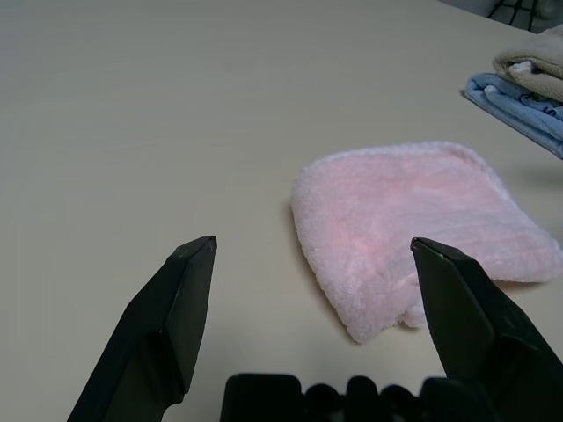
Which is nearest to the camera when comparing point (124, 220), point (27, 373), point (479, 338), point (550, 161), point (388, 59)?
point (479, 338)

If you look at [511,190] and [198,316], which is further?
[511,190]

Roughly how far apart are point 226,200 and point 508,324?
0.240 meters

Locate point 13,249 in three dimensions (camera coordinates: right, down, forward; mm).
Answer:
(-193, 26, 246)

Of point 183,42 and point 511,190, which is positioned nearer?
point 511,190

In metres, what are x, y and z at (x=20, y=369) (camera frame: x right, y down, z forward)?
(-0.143, 0.086, 0.187)

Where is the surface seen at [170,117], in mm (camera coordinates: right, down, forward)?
(-125, -108, 386)

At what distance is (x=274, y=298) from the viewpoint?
0.225 meters

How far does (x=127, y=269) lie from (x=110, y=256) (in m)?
0.020

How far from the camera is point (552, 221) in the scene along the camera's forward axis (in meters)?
0.288

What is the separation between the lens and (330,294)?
21.7 cm

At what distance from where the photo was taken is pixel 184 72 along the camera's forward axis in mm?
477

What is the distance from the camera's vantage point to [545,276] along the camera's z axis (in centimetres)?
23.0

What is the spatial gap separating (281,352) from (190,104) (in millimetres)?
319

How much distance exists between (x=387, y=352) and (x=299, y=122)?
0.267m

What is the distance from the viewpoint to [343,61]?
530mm

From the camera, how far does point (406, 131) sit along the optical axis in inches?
15.25

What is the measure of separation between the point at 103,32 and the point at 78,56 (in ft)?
0.357

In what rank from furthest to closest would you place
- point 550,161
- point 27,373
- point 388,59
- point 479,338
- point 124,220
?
point 388,59 > point 550,161 > point 124,220 > point 27,373 > point 479,338

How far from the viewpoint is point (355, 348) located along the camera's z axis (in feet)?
0.665

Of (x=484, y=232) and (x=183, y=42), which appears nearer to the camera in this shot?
(x=484, y=232)

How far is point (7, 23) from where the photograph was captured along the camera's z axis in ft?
1.942

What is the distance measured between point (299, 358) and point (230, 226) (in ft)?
0.378
